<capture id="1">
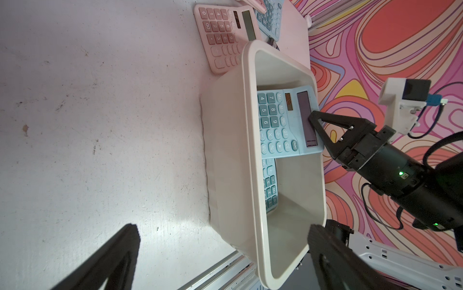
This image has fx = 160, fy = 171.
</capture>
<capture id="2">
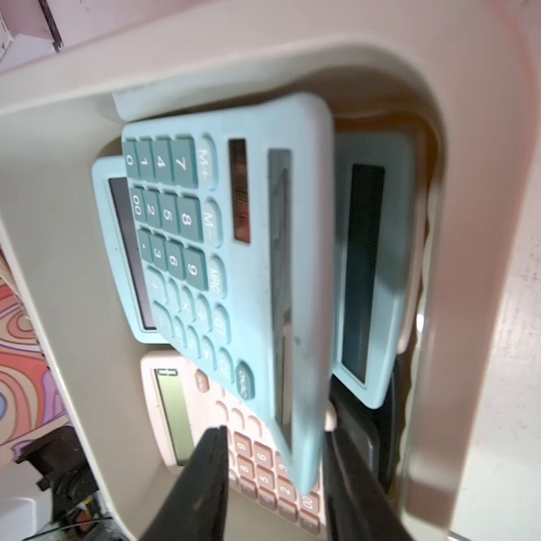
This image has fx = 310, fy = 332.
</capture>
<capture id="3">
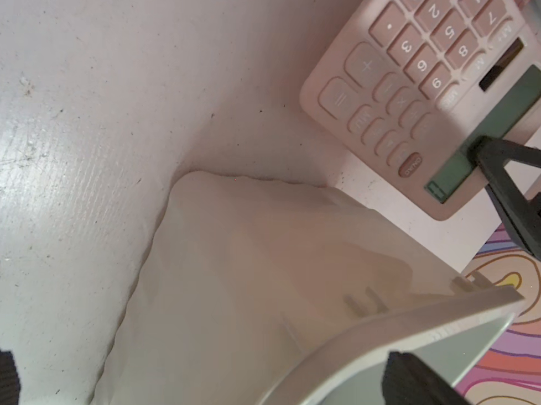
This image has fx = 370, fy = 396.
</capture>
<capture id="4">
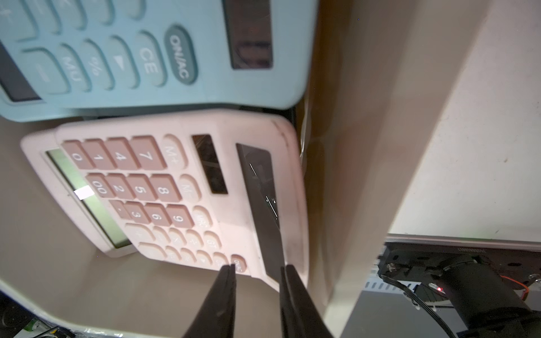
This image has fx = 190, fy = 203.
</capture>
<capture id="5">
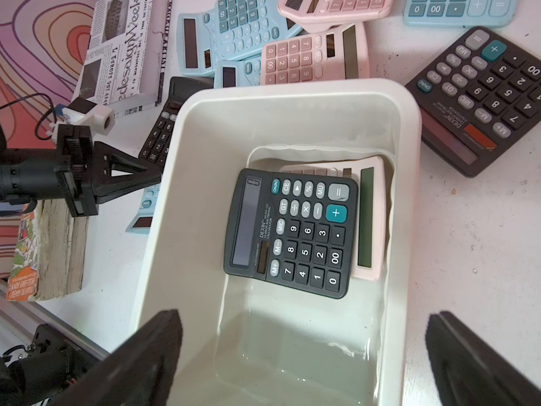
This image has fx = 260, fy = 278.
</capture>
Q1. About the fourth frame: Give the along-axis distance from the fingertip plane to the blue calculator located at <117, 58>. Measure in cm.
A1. 2.8

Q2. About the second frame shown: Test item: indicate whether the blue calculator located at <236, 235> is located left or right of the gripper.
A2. left

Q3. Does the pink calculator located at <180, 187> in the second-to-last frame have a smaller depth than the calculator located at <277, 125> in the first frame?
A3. yes

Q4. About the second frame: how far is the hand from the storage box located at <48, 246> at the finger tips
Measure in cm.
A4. 16.2

